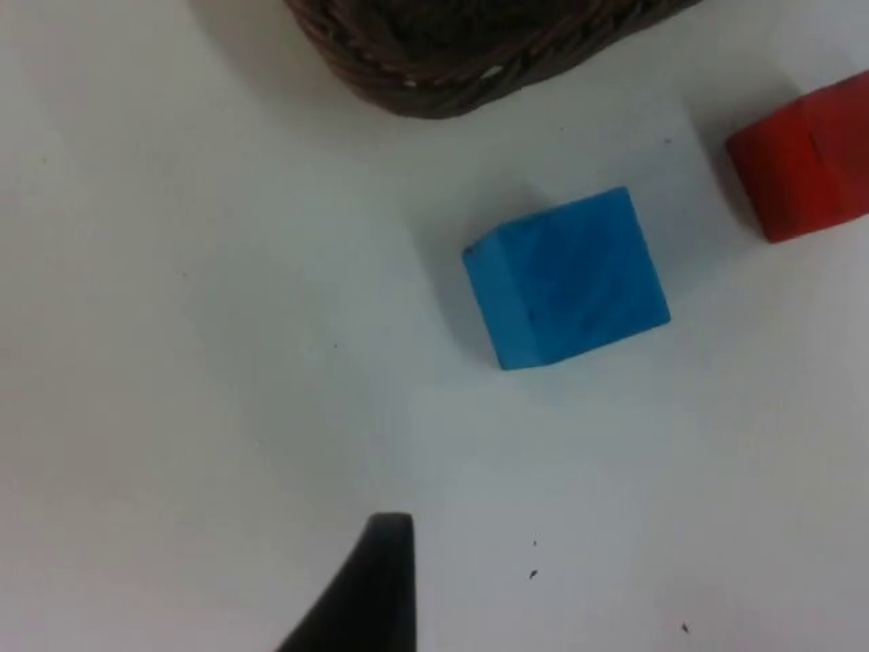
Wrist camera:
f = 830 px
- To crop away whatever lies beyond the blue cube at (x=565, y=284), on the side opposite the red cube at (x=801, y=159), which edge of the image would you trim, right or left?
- left
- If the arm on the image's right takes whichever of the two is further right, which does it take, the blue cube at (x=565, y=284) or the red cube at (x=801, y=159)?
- the red cube
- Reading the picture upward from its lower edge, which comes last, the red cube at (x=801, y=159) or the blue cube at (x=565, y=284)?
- the red cube
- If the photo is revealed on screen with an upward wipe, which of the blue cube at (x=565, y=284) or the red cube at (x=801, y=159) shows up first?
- the blue cube
